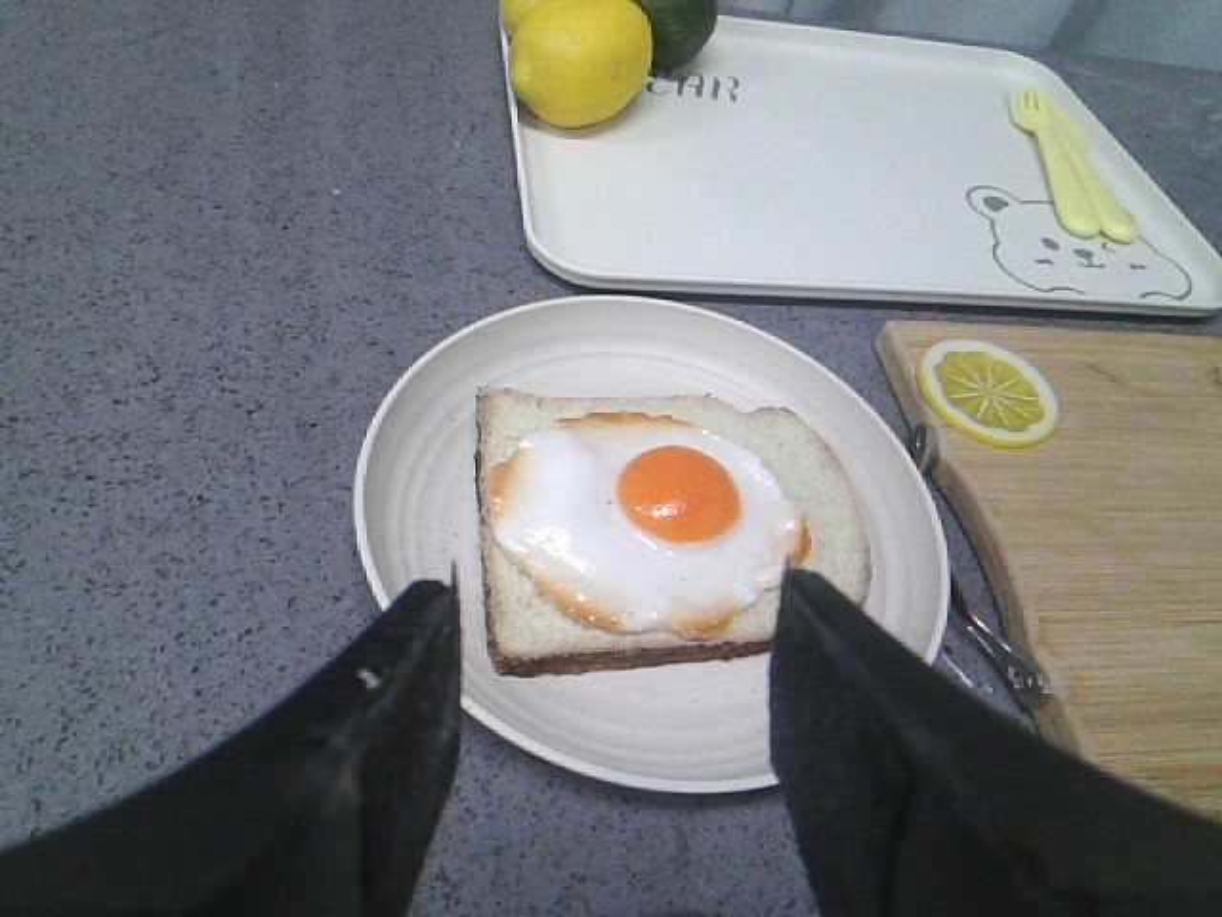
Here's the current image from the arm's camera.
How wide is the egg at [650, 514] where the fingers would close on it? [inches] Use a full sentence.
The breadth of the egg at [650, 514] is about 3.5 in.
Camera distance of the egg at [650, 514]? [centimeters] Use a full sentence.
The z-distance from the camera to the egg at [650, 514] is 30.9 cm.
